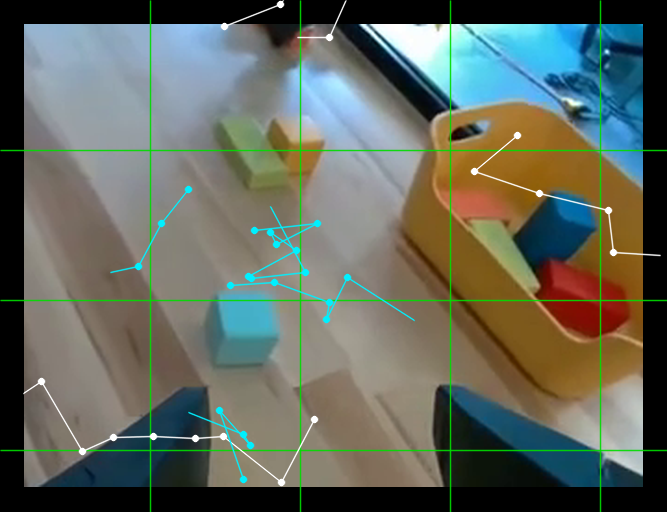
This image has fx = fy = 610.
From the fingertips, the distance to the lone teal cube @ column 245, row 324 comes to 198 millimeters.
